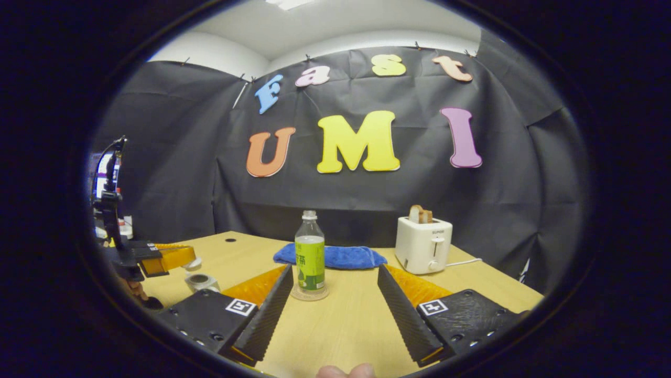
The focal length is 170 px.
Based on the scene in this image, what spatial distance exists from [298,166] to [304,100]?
0.48 meters

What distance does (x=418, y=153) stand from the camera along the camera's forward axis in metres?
0.60

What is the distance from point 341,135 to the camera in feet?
2.41

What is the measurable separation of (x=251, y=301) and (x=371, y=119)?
0.80 m

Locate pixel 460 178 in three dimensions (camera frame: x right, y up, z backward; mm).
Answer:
(473, 65, -523)

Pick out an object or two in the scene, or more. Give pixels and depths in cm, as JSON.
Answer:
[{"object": "bottle", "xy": [310, 251], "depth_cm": 30.7}, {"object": "toaster", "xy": [422, 244], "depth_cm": 37.8}]

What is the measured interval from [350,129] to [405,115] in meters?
0.27

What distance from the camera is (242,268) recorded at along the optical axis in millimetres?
405

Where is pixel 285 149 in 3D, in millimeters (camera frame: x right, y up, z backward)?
(-266, 252, -816)

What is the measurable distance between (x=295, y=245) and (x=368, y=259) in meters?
0.30

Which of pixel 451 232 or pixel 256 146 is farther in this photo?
pixel 256 146

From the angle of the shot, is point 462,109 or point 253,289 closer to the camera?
point 253,289

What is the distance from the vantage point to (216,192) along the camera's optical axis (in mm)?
934

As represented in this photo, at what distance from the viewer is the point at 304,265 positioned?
308 millimetres

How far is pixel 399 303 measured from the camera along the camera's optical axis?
0.08 meters

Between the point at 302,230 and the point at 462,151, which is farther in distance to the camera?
the point at 462,151

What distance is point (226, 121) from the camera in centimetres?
101.5

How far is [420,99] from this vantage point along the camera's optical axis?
0.62m
